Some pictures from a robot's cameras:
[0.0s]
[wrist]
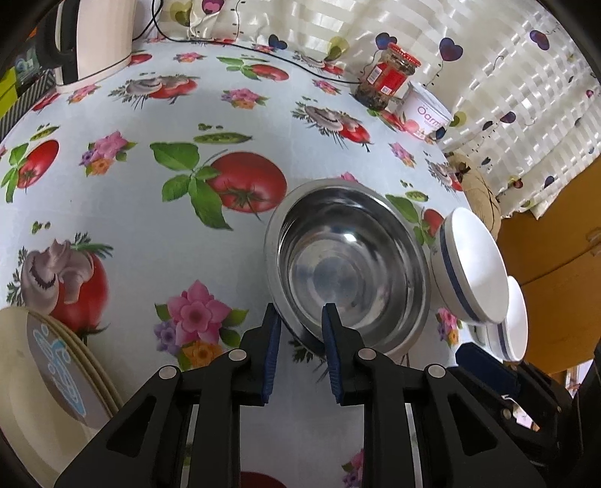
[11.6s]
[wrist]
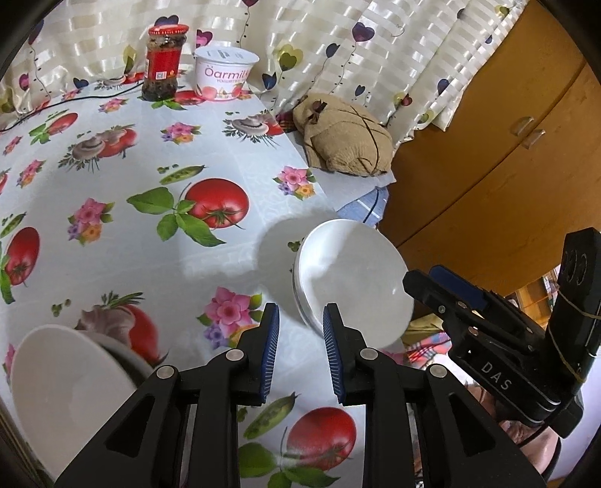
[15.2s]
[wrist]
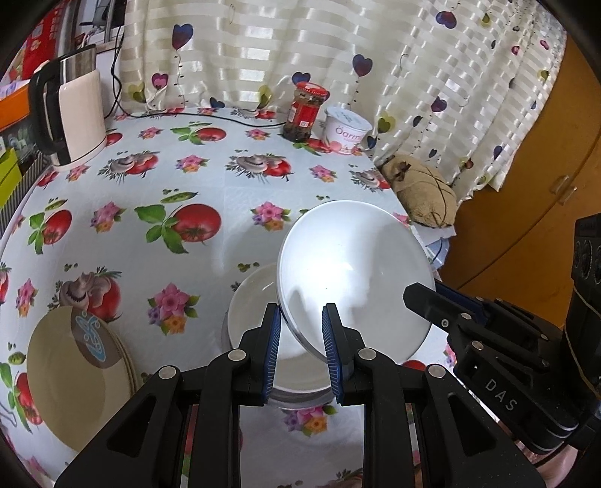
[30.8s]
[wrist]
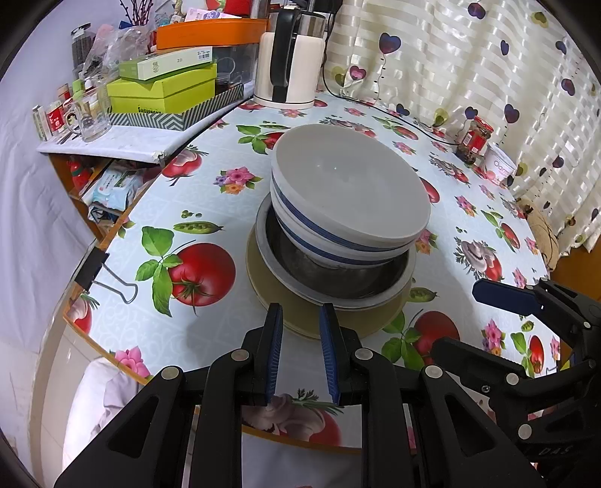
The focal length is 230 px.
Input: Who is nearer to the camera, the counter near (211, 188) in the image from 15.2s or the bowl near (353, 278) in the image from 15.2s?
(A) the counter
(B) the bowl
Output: B
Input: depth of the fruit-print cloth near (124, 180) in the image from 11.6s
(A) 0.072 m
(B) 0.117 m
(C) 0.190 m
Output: C
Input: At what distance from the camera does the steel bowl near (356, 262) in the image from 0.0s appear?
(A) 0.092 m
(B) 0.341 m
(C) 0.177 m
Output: C
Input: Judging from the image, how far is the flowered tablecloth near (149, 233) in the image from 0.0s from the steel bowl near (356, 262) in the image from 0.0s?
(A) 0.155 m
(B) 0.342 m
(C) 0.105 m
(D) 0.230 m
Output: A
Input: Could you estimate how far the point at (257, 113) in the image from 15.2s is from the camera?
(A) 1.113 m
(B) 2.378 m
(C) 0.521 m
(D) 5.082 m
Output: C
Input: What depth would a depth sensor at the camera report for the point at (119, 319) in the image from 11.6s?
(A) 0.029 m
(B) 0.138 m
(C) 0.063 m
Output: B
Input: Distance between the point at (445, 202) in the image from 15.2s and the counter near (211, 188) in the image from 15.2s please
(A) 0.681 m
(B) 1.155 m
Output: A
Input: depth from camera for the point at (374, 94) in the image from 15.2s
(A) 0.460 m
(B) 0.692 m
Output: A
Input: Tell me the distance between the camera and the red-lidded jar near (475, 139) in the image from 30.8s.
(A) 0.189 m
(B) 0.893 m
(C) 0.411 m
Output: C
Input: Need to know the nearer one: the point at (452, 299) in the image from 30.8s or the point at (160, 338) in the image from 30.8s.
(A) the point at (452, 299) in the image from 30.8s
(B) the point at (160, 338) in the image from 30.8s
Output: B
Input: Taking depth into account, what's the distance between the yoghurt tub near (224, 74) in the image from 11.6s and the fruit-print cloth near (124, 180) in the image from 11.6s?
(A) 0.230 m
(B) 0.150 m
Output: A
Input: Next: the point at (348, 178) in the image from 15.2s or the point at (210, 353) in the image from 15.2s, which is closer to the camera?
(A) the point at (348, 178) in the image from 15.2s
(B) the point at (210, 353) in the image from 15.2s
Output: B
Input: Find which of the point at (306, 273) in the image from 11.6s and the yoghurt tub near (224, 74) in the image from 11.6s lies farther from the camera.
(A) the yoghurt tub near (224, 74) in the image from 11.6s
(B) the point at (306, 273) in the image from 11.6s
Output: A
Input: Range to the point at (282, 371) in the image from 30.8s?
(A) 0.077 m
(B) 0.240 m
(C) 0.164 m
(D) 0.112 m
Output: C
